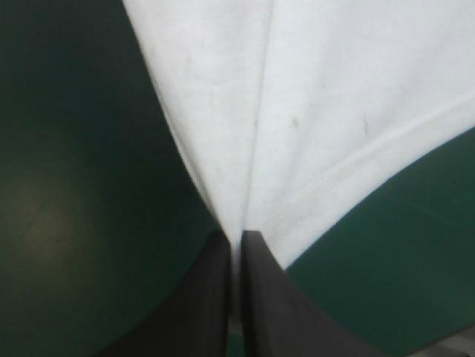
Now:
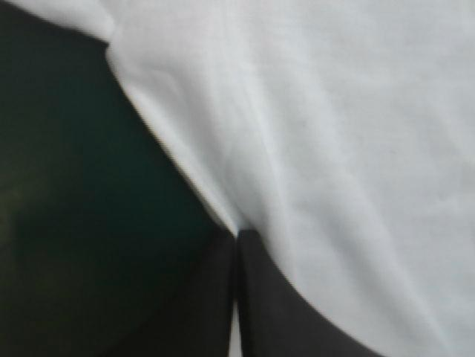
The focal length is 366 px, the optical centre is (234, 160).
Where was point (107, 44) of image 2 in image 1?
out of view
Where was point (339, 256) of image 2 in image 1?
out of view
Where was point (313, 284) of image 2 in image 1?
out of view
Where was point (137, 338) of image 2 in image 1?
on the gripper
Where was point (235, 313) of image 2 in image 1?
on the gripper
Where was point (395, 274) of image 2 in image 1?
out of view
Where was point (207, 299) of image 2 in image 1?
on the gripper
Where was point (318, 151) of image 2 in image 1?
out of view
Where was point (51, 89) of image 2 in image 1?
out of view
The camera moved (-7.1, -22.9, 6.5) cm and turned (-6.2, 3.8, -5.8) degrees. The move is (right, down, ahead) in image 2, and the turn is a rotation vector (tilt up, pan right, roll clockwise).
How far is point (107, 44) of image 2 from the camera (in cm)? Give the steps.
Same point in image 1: out of view, so can't triangulate
Estimated depth ≈ 10.3 cm
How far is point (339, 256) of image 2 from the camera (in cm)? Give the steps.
Same point in image 1: out of view, so can't triangulate
Estimated depth ≈ 13.1 cm
